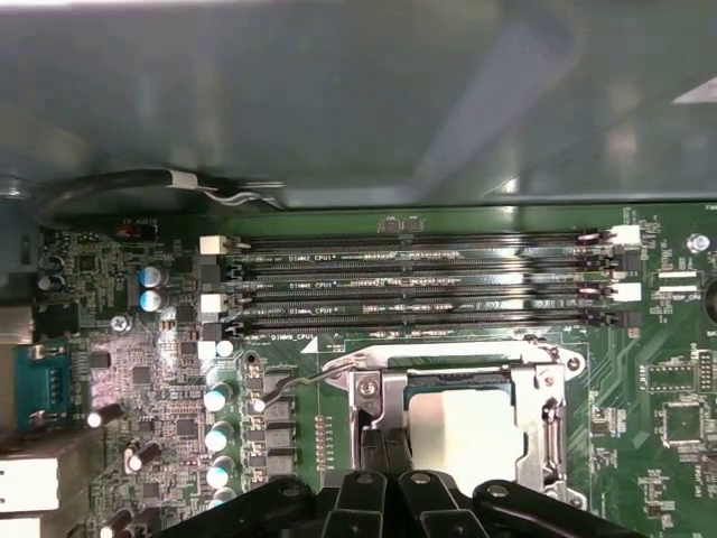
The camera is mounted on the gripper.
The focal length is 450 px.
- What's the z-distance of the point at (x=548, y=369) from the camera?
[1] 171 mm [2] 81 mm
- 1
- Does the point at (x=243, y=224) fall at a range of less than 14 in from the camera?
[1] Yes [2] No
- 1
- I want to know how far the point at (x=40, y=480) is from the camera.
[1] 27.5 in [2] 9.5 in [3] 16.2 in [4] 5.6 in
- 4
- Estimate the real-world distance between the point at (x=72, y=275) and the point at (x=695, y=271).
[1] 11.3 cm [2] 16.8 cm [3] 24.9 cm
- 3
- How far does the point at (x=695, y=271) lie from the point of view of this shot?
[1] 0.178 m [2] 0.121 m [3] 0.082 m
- 1
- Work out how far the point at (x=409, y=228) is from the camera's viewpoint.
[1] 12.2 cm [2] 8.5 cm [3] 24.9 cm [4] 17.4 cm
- 4
